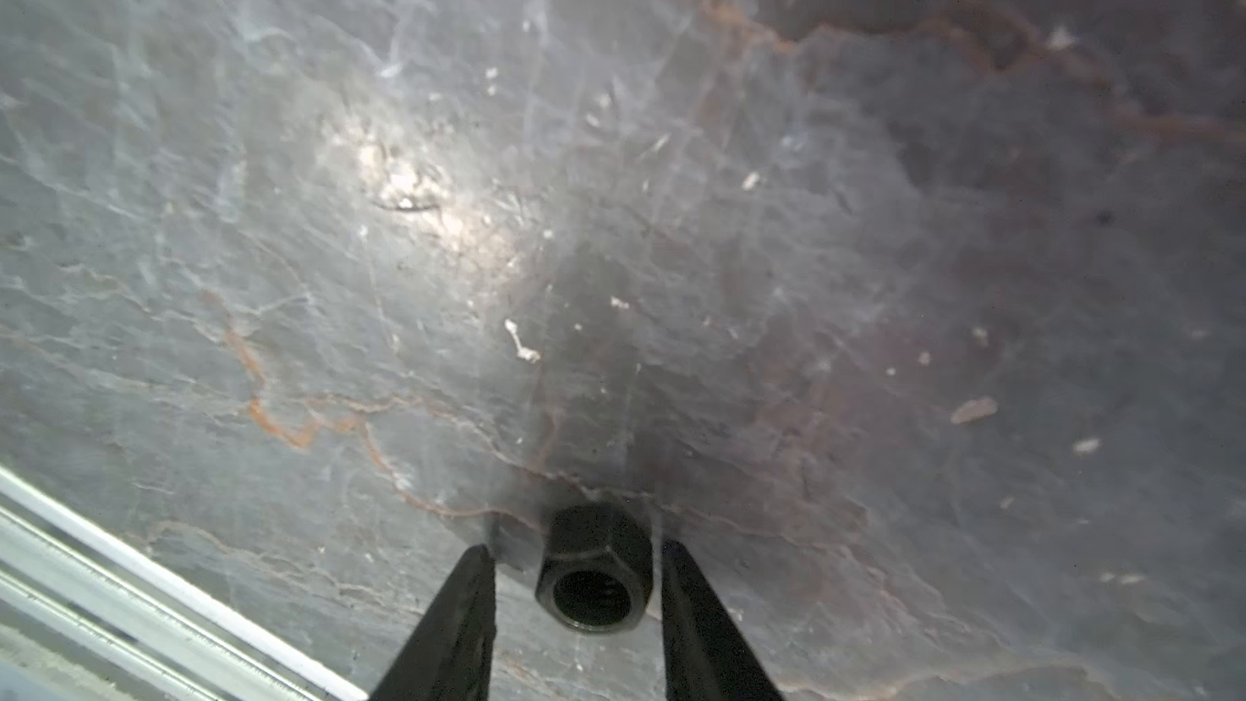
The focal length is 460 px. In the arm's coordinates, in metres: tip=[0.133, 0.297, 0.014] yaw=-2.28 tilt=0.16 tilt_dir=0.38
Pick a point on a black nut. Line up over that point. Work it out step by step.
Black nut: at (595, 577)
Going straight down, the gripper lands at: (572, 580)
Gap right in the picture ≈ 0.004 m
Gap up in the picture ≈ 0.005 m
Picture right, in the arm's axes = (cos(yaw), sin(yaw)) = (cos(-2.28), sin(-2.28)) = (-0.651, -0.759)
Picture up, in the arm's axes = (-sin(yaw), cos(yaw)) = (0.759, -0.651)
Move = gap right * picture right + gap up * picture up = 0.004 * (-0.651, -0.759) + 0.005 * (0.759, -0.651) = (0.001, -0.006) m
New position = tip + move = (0.133, 0.297) + (0.001, -0.006) = (0.134, 0.291) m
Length of the move = sqrt(0.001^2 + (-0.006)^2) = 0.006 m
Lined up before the move (within 0.02 m)? 0.006 < 0.02, so yes
